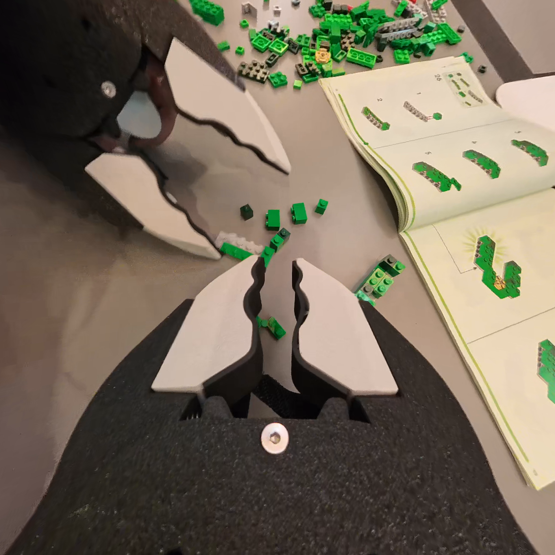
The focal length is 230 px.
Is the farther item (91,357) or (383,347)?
(91,357)

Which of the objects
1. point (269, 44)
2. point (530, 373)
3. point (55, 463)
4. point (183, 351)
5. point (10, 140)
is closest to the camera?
point (183, 351)

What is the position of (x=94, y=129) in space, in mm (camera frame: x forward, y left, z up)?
(120, 95, 77)

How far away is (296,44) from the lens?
0.843 feet

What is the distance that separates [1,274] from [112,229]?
81 millimetres

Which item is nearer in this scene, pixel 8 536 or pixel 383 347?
pixel 383 347

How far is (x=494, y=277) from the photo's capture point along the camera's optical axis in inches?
7.87

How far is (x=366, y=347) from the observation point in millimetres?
75

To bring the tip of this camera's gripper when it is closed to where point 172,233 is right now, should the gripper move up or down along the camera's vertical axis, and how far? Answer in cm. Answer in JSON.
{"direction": "up", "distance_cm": 2.0}

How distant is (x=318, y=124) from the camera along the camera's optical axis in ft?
0.774

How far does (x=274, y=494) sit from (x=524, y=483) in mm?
231

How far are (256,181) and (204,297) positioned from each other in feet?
0.497

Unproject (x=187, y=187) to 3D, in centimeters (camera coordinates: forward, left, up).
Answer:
(20.5, 7.9, 7.9)

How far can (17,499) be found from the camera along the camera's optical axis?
0.138m

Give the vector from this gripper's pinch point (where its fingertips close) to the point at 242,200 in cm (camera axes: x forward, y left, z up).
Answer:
(6.2, 3.0, 5.9)

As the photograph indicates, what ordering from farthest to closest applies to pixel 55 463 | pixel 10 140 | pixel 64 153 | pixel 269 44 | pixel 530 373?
pixel 269 44, pixel 10 140, pixel 530 373, pixel 55 463, pixel 64 153

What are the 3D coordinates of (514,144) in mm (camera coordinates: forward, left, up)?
(213, -216, 121)

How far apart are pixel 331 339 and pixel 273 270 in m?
0.117

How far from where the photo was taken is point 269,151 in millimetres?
154

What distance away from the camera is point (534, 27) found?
31.0cm

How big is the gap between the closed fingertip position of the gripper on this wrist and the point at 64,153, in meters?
0.126

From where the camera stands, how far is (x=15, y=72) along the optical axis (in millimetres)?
102

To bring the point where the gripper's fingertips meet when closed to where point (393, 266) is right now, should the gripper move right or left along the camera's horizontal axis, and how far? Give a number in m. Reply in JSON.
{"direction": "right", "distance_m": 0.090}

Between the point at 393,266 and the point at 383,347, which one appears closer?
the point at 383,347

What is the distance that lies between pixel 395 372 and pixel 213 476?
0.053m

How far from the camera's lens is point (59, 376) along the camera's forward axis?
0.516 ft

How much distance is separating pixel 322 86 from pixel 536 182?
0.736ft
